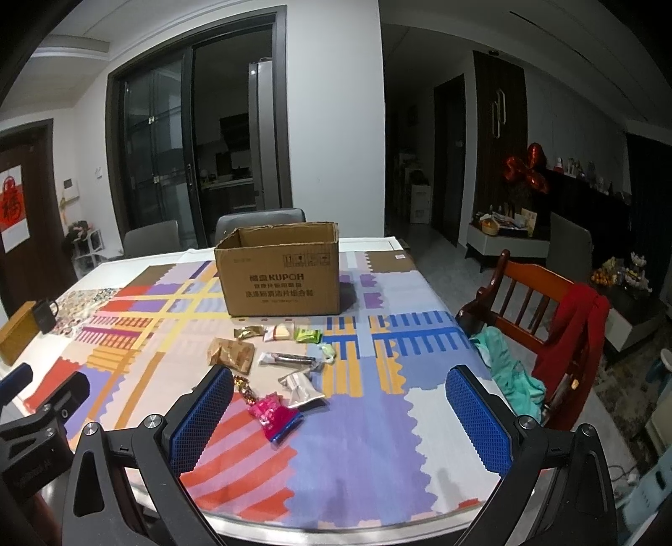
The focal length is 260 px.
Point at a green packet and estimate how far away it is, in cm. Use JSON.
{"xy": [302, 334], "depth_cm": 44.8}
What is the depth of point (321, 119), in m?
1.311
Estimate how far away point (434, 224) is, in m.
3.462
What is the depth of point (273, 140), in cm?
144.5
